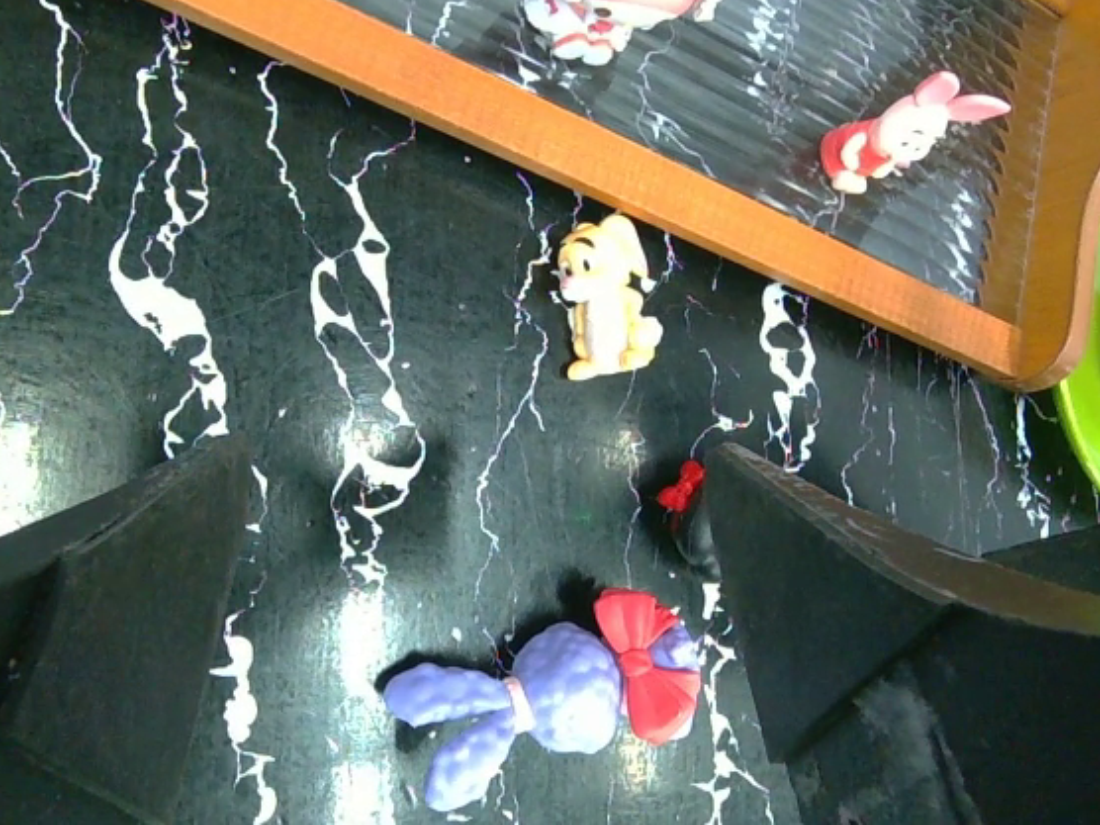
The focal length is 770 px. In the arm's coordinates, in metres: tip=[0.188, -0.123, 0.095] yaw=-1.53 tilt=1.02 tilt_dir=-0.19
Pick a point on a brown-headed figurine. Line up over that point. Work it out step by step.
Brown-headed figurine: pixel (600, 256)
Where the gripper would land: (380, 452)
Error right in the picture ≈ 0.062 m
Error up in the picture ≈ 0.061 m
Picture right, in the arm's axes = (cos(yaw), sin(yaw)) = (cos(-1.53), sin(-1.53)) = (0.041, -0.999)
Picture up, in the arm's axes = (-sin(yaw), cos(yaw)) = (0.999, 0.041)
Move = error right * picture right + error up * picture up = 0.062 * (0.041, -0.999) + 0.061 * (0.999, 0.041) = (0.063, -0.059) m
Goal = tip + move = (0.188, -0.123) + (0.063, -0.059) = (0.251, -0.182) m
Distance to move = sqrt(0.063^2 + (-0.059)^2) = 0.086 m
Lined up before the move (within 0.02 m)? 0.086 >= 0.02, so no
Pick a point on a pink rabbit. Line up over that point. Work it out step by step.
Pink rabbit: pixel (865, 151)
Where the gripper would land: (380, 452)
Error right in the picture ≈ 0.155 m
Error up in the picture ≈ 0.103 m
Picture right, in the arm's axes = (cos(yaw), sin(yaw)) = (cos(-1.53), sin(-1.53)) = (0.041, -0.999)
Picture up, in the arm's axes = (-sin(yaw), cos(yaw)) = (0.999, 0.041)
Move = error right * picture right + error up * picture up = 0.155 * (0.041, -0.999) + 0.103 * (0.999, 0.041) = (0.109, -0.151) m
Goal = tip + move = (0.188, -0.123) + (0.109, -0.151) = (0.297, -0.274) m
Distance to move = sqrt(0.109^2 + (-0.151)^2) = 0.186 m
Lined up before the move (within 0.02 m)? 0.186 >= 0.02, so no
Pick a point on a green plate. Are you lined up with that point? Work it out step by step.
Green plate: pixel (1089, 394)
Where the gripper would land: (380, 452)
Error right in the picture ≈ 0.313 m
Error up in the picture ≈ 0.026 m
Picture right, in the arm's axes = (cos(yaw), sin(yaw)) = (cos(-1.53), sin(-1.53)) = (0.041, -0.999)
Picture up, in the arm's axes = (-sin(yaw), cos(yaw)) = (0.999, 0.041)
Move = error right * picture right + error up * picture up = 0.313 * (0.041, -0.999) + 0.026 * (0.999, 0.041) = (0.039, -0.312) m
Goal = tip + move = (0.188, -0.123) + (0.039, -0.312) = (0.227, -0.435) m
Distance to move = sqrt(0.039^2 + (-0.312)^2) = 0.314 m
Lined up (within 0.02 m)? 0.314 >= 0.02, so no
